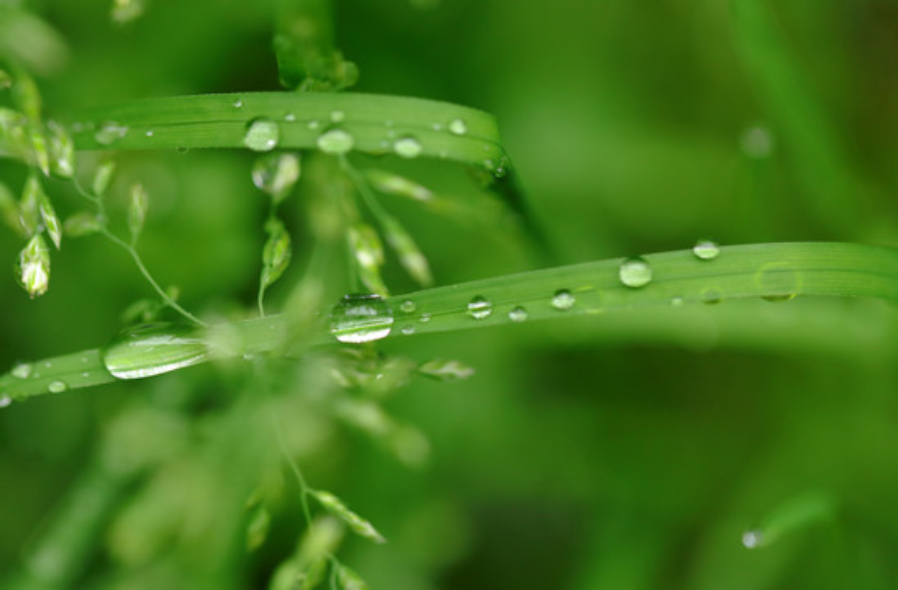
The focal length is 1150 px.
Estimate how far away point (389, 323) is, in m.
0.085
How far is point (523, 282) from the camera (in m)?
0.086
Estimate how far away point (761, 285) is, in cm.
8.5
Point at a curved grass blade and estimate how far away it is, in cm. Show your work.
Pixel: (295, 125)
Edge pixels: (76, 118), (495, 128)
Apparent size = √((495 - 76)² + (128 - 118)²) = 419 px
True size ≈ 3.2 cm
Distance from the camera = focal length × true size / apparent size = 1150 × 3.2 / 419 = 8.8 cm
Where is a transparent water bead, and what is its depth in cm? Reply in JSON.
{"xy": [154, 351], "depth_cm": 8.5}
